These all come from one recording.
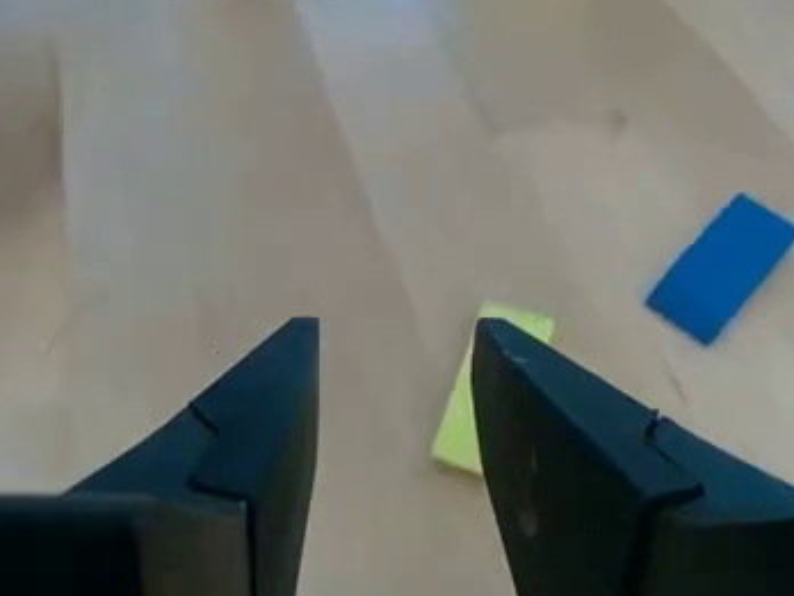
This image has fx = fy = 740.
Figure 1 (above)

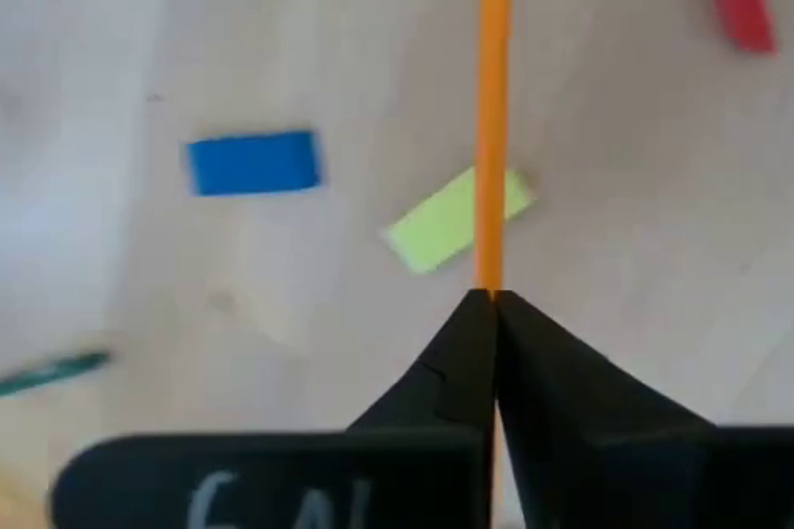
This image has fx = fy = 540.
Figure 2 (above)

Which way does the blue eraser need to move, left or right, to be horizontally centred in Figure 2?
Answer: right
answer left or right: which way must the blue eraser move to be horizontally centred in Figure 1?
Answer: left
